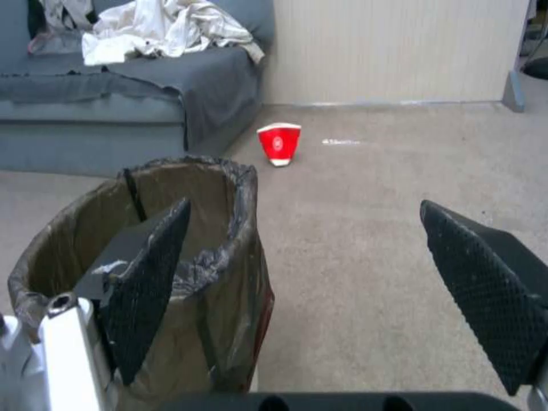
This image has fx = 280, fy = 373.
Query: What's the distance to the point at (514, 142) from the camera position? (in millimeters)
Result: 949 millimeters
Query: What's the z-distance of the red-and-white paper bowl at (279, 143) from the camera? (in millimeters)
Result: 970 millimeters
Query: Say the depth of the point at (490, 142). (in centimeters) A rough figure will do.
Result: 97 centimeters
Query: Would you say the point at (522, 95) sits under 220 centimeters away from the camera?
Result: yes
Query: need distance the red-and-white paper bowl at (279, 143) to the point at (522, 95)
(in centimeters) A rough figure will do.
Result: 105 centimeters
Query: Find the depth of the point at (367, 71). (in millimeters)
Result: 1350 millimeters
